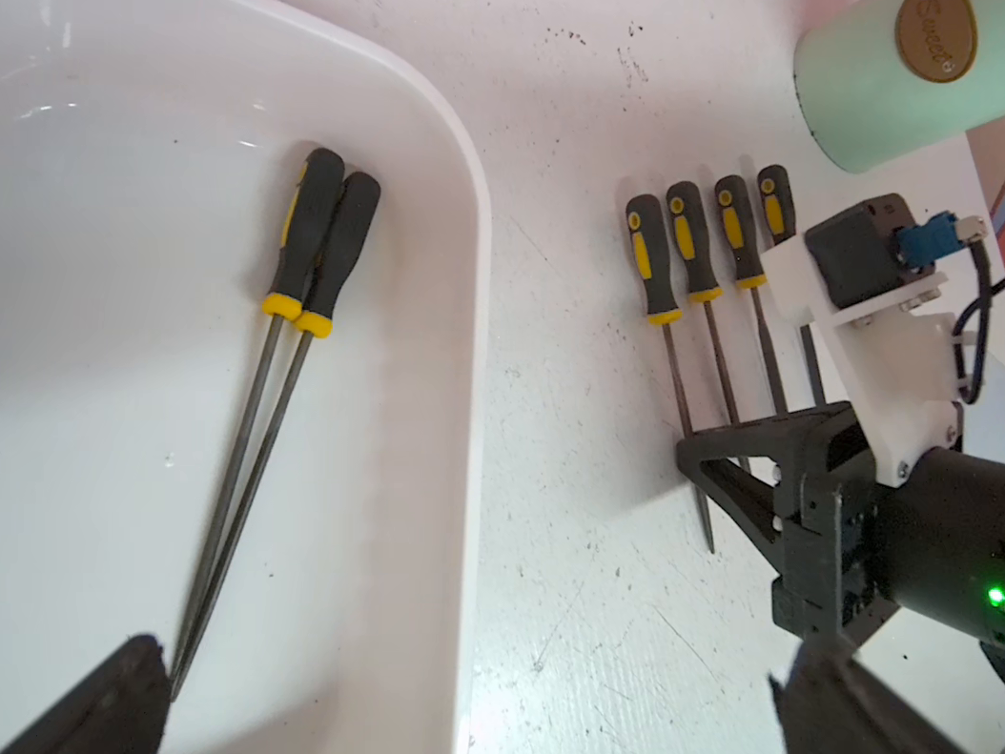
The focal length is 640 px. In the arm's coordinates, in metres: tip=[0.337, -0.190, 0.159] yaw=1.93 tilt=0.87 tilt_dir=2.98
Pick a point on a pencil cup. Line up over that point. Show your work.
Pencil cup: pixel (994, 29)
Where the gripper would land: (256, 573)
Offset right in the picture ~ 0.349 m
Offset up in the picture ~ 0.255 m
Picture right, in the arm's axes = (cos(yaw), sin(yaw)) = (cos(1.93), sin(1.93)) = (-0.352, 0.936)
Picture up, in the arm's axes = (-sin(yaw), cos(yaw)) = (-0.936, -0.352)
Move = offset right * picture right + offset up * picture up = 0.349 * (-0.352, 0.936) + 0.255 * (-0.936, -0.352) = (-0.362, 0.237) m
New position = tip + move = (0.337, -0.190) + (-0.362, 0.237) = (-0.025, 0.047) m
Length of the move = sqrt((-0.362)**2 + 0.237**2) = 0.433 m
Lined up before moving (within 0.02 m)? 0.433 >= 0.02, so no
